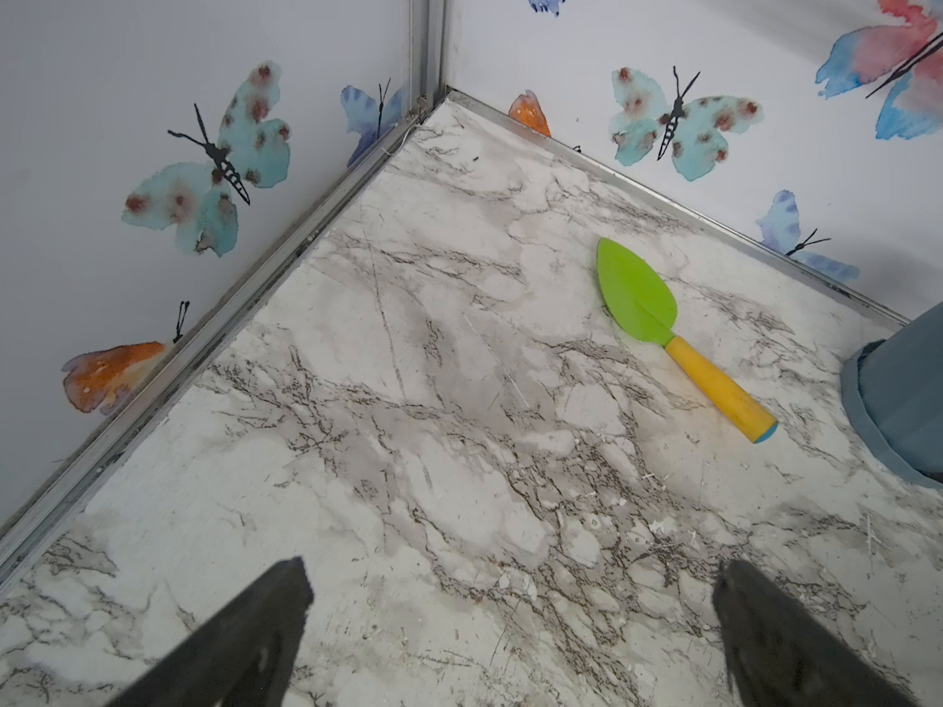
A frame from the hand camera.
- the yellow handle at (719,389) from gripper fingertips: 31.1 centimetres
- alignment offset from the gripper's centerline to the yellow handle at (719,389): 17.9 centimetres right and 10.3 centimetres down
